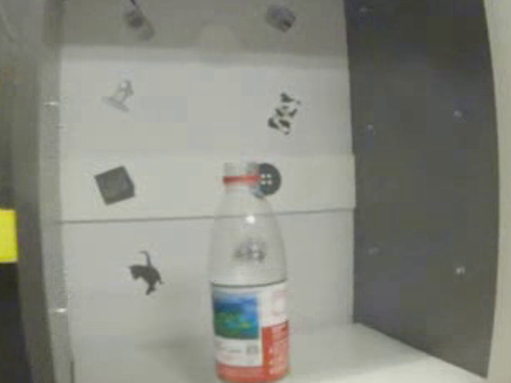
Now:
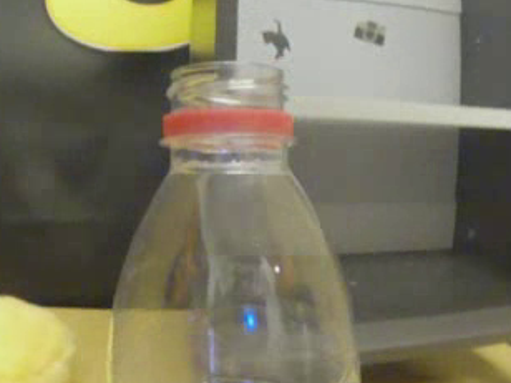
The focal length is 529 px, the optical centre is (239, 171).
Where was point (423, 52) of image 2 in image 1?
[309, 267]
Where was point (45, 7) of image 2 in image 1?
out of view
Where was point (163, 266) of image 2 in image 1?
moved
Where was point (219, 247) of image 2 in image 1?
moved
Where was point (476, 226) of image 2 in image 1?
out of view
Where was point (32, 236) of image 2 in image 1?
out of view
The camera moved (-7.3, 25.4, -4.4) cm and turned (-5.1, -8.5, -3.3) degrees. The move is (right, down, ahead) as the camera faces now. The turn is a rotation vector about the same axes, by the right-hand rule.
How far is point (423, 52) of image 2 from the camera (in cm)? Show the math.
Same point in image 1: (309, 267)
Lens distortion: too large to triangulate
Estimated depth ≈ 66.8 cm
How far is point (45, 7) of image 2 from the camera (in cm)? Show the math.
Same point in image 1: out of view, so can't triangulate
Estimated depth ≈ 71.0 cm
